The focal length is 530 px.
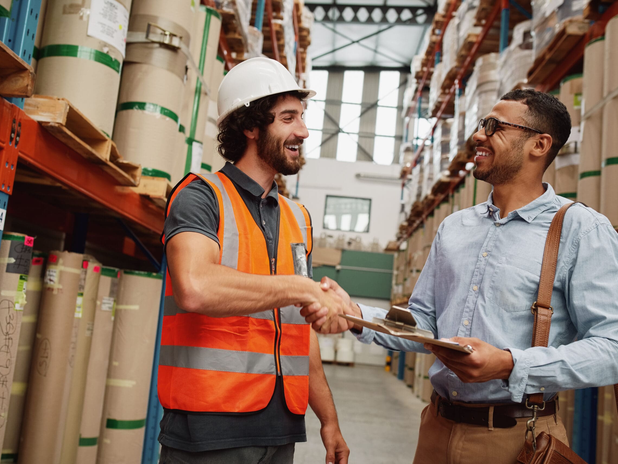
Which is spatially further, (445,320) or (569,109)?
(569,109)

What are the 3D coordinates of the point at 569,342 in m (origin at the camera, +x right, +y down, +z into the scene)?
(0.84, 0.35, 1.71)

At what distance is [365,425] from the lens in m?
6.68

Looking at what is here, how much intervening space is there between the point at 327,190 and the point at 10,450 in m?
17.1

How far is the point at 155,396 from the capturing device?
4.06m

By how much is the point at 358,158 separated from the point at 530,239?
63.9 feet

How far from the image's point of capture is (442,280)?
1947mm

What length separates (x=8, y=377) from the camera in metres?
2.39

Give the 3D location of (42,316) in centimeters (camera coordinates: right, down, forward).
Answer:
(-145, 46, 291)

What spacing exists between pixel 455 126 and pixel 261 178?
6157 mm

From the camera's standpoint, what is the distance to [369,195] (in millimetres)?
19533

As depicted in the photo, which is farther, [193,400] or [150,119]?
[150,119]

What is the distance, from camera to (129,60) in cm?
349

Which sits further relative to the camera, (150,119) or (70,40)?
(150,119)

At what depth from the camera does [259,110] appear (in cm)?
210

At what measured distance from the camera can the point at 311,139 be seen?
20703mm

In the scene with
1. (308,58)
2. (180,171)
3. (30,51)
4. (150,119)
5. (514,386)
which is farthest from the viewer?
(308,58)

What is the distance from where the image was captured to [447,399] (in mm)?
1756

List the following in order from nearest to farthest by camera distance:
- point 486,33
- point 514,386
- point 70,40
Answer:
point 514,386 → point 70,40 → point 486,33

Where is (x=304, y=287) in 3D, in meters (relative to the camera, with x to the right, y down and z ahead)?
(-0.01, 0.17, 1.62)

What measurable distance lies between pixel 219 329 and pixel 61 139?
4.47ft

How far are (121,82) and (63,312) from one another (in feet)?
5.03

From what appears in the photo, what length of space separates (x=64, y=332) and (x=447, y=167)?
243 inches
